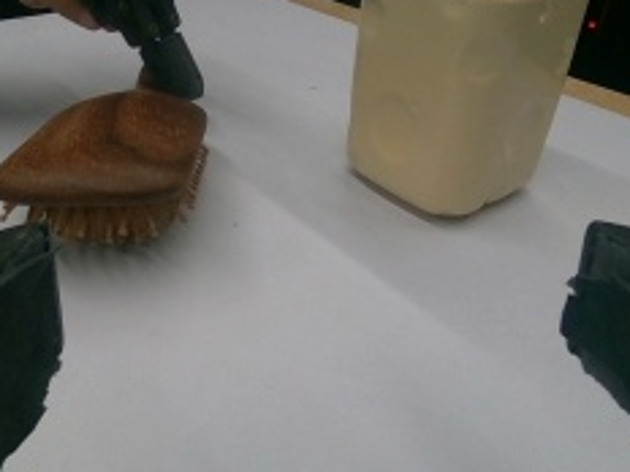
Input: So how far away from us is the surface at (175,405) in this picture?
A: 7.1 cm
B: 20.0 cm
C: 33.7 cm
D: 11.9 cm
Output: B
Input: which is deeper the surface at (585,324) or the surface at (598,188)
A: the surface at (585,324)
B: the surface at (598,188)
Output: B
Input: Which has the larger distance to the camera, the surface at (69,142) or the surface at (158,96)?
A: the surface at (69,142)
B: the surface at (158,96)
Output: B
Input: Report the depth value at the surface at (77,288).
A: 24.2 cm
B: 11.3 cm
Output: A
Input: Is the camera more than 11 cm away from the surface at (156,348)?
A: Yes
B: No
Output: A
